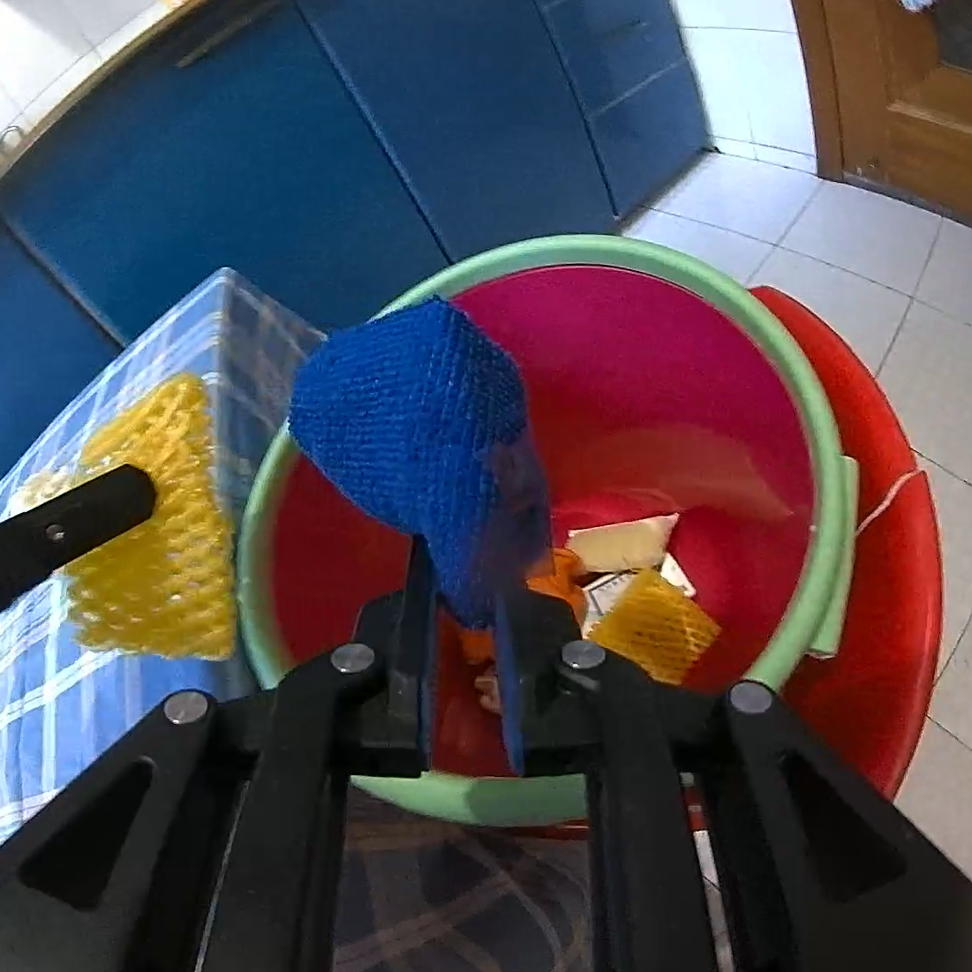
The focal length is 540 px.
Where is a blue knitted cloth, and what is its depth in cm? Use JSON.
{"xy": [406, 408], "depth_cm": 10.9}
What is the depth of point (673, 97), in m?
0.984
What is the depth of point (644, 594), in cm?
33.4
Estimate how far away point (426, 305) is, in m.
0.118
